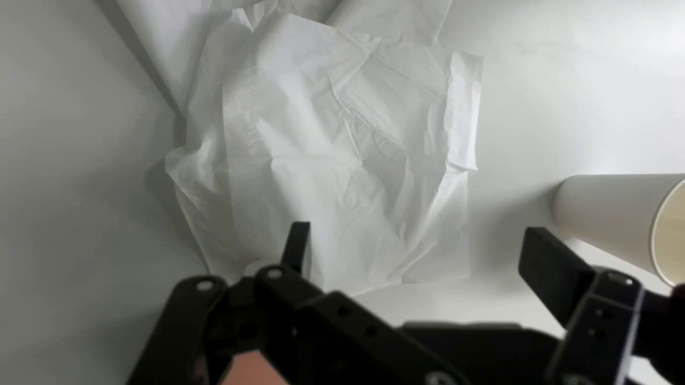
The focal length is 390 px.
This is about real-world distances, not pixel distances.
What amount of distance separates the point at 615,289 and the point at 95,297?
32.3cm

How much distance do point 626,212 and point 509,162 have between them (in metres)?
0.098

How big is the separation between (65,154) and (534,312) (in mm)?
422

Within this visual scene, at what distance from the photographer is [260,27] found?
0.278 m

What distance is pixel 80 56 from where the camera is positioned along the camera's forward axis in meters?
0.268

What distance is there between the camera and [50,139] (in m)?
0.271

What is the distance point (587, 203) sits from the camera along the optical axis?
0.332 meters

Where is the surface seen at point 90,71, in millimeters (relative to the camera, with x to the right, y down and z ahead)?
(-176, -85, 271)

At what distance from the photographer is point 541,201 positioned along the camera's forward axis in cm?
36.9

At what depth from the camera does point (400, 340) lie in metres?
0.080

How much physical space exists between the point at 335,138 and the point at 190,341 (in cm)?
20.4

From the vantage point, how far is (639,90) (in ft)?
1.235

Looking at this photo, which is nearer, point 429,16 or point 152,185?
point 152,185

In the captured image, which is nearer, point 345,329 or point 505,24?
point 345,329

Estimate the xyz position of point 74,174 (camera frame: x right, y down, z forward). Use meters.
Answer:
(-0.191, -0.015, 0.277)

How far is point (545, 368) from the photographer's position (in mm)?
80

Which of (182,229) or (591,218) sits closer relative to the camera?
(182,229)

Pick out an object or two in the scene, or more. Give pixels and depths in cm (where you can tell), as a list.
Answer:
- crumpled white tissue (343,149): 27.8 cm
- box (254,369)
